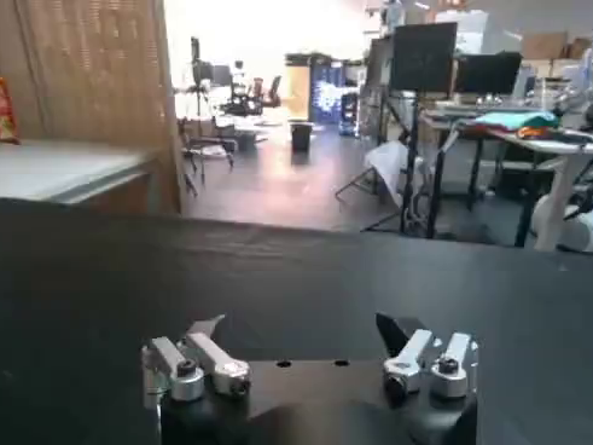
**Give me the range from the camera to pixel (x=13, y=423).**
0.27 metres

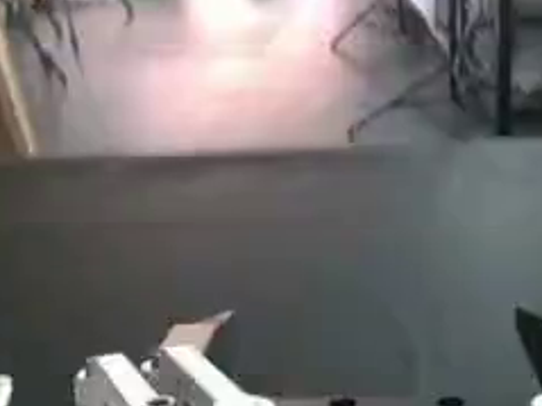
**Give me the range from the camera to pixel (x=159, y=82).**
3.51 metres

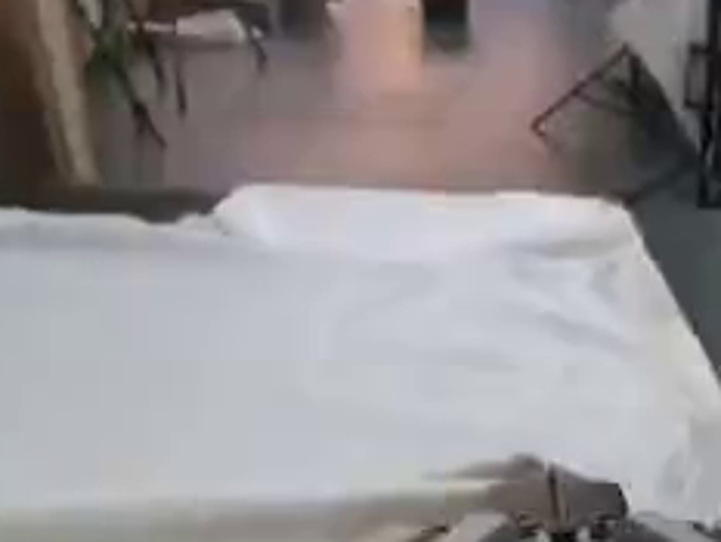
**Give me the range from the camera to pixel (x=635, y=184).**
3.02 metres

